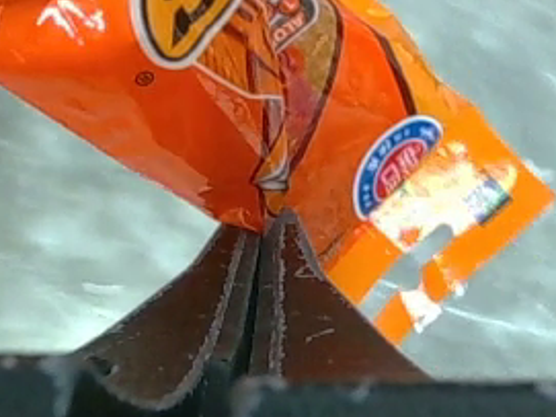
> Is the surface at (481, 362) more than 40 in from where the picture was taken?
No.
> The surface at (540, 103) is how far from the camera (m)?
0.454 m.
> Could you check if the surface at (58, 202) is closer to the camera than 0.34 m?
No.
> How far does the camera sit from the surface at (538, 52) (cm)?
45.7 cm.
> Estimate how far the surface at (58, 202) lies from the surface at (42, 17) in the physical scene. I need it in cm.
35.7 cm.
